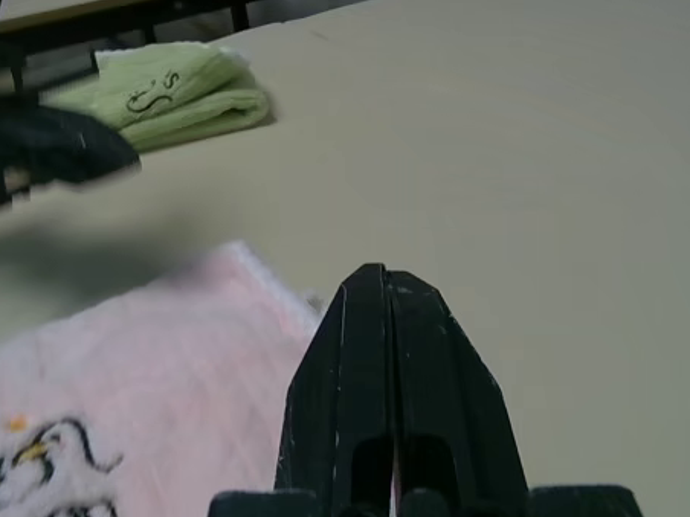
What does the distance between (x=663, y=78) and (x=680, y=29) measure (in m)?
0.136

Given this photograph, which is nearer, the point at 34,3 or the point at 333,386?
the point at 333,386

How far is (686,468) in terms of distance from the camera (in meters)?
0.210

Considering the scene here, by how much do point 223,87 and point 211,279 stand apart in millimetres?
233

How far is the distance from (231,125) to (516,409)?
33.0 centimetres

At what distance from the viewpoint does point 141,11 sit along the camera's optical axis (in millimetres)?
999

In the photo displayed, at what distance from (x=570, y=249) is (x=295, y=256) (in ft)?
0.476

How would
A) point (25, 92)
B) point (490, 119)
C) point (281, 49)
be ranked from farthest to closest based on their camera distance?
1. point (281, 49)
2. point (490, 119)
3. point (25, 92)

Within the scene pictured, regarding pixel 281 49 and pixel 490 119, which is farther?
pixel 281 49

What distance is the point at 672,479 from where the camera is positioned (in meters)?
0.208

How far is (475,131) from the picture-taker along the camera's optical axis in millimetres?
444

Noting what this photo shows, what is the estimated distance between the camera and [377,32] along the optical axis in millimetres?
680

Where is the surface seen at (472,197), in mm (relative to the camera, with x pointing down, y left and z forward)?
(-37, -77, 367)

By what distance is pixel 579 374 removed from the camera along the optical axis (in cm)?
24.8

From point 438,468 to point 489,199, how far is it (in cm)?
30.3

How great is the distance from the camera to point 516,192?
0.369m

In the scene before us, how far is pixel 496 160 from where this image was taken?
1.328 feet

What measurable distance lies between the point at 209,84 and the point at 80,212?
143 mm

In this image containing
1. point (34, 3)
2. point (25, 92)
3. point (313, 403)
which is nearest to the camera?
point (313, 403)

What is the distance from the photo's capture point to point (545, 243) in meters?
0.324

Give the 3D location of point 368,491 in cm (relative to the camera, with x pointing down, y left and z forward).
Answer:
(2.9, -0.3, 7.6)

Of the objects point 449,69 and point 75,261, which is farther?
point 449,69

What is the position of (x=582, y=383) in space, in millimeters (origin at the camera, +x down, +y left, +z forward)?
(50, -95, 244)
